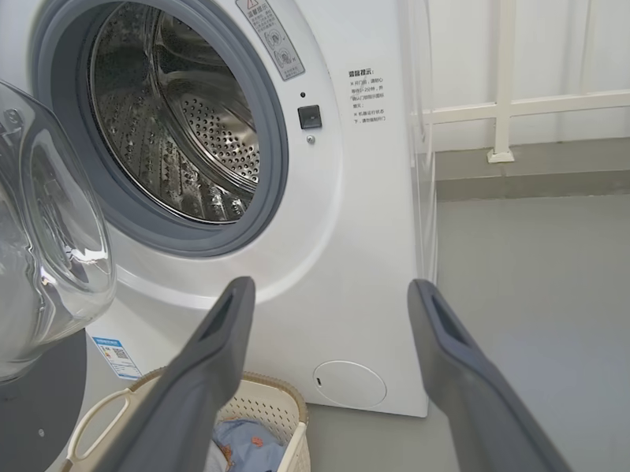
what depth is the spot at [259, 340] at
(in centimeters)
53.8 centimeters
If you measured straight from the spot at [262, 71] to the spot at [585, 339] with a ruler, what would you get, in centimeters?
64.7 centimeters
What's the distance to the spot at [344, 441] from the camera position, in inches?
21.9 inches
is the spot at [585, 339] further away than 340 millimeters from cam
yes
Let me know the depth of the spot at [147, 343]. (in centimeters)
62.7 centimeters
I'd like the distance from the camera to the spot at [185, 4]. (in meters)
0.330 meters
